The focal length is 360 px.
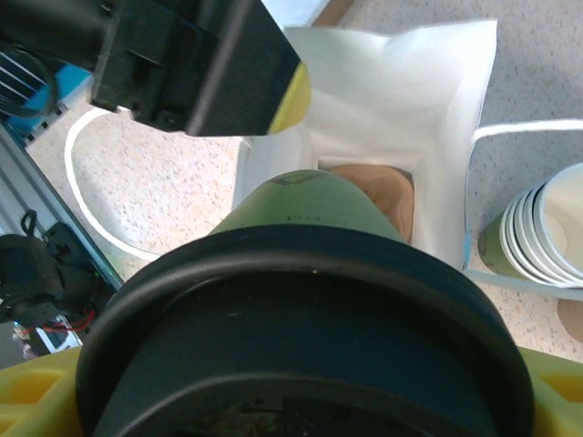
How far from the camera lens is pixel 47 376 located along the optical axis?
71 mm

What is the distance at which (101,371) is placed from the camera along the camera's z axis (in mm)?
68

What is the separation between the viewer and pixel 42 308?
0.365 meters

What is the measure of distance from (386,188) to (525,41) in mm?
288

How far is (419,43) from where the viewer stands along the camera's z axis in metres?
0.206

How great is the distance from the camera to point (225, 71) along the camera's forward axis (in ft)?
0.467

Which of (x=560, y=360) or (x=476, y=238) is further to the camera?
(x=476, y=238)

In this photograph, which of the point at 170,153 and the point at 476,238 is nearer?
the point at 476,238

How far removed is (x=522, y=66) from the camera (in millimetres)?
443

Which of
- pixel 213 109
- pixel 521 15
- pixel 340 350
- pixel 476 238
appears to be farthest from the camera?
pixel 521 15

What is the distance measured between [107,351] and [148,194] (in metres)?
0.462

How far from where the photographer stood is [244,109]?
15.4 cm

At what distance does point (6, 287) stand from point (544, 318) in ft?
1.791

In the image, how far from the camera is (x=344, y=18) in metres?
0.496

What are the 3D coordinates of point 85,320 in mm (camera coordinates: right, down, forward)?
(-268, 127, 456)

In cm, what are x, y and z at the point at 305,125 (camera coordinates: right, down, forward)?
(1.1, -8.3, 30.4)

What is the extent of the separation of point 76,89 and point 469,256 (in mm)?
609

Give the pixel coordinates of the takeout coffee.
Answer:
(301, 208)
